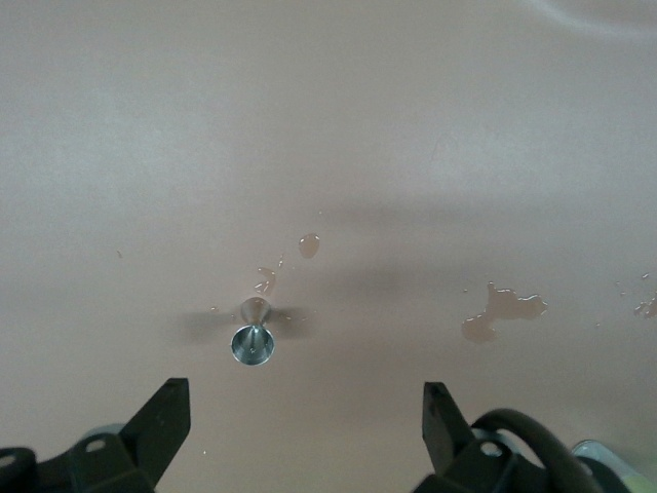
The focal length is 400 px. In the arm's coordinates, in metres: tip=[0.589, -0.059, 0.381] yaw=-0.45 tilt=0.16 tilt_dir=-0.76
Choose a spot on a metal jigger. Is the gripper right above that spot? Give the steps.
Metal jigger: at (252, 344)
Where the gripper would land: (279, 258)
Gap right in the picture ≈ -0.038 m
Gap up in the picture ≈ -0.083 m
Picture right, in the arm's axes = (cos(yaw), sin(yaw)) = (cos(-0.45), sin(-0.45)) = (0.900, -0.435)
Picture up, in the arm's axes = (-sin(yaw), cos(yaw)) = (0.435, 0.900)
Move = gap right × picture right + gap up × picture up = -0.038 × (0.900, -0.435) + (-0.083) × (0.435, 0.900) = (-0.070, -0.058) m
Target = tip + move = (0.589, -0.059) + (-0.070, -0.058) = (0.519, -0.117) m
Distance to move = √((-0.070)² + (-0.058)²) = 0.091 m
Lined up (within 0.02 m)? 0.091 ≥ 0.02, so no
